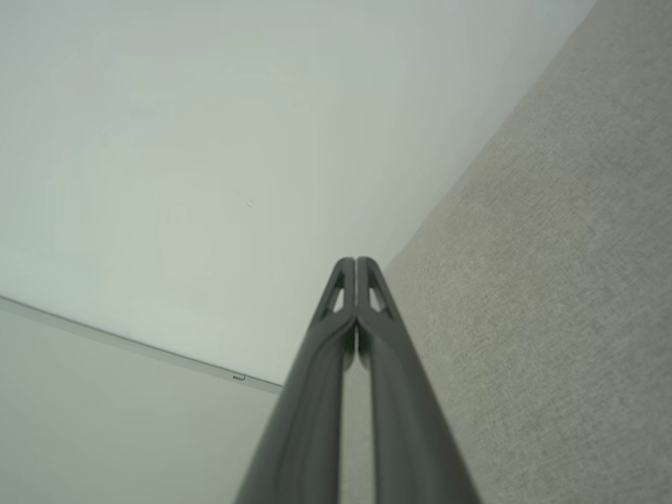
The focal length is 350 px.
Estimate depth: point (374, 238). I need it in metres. 0.730
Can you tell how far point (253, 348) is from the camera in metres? 1.010
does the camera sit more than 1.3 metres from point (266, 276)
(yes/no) No.
